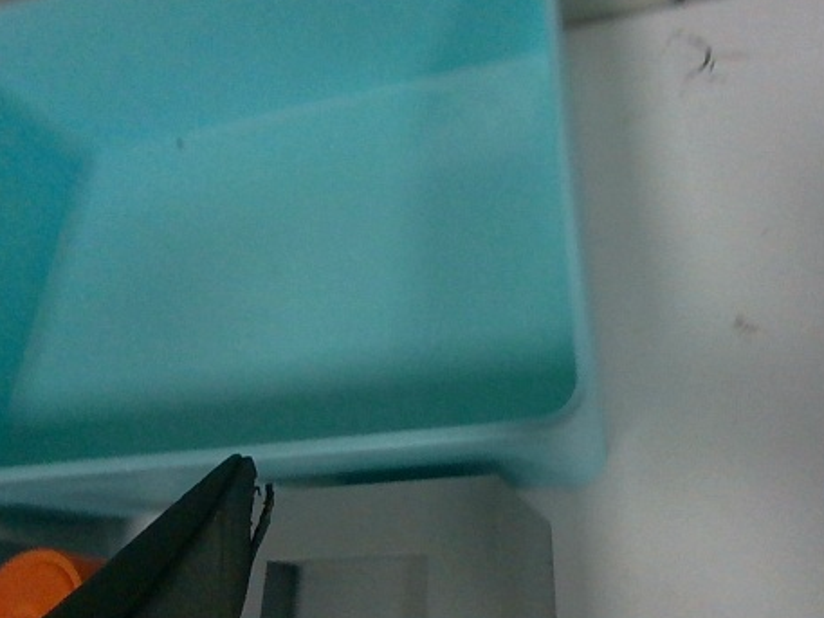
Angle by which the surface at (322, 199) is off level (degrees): 2 degrees
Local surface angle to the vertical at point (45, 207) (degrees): 5 degrees
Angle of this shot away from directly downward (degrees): 32 degrees
